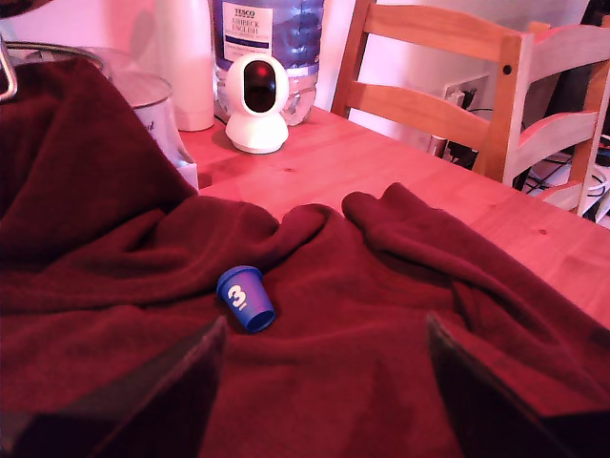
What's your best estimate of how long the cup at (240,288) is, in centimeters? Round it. ~5 cm
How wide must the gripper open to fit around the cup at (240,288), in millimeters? ~27 mm
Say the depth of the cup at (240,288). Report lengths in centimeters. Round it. ~31 cm
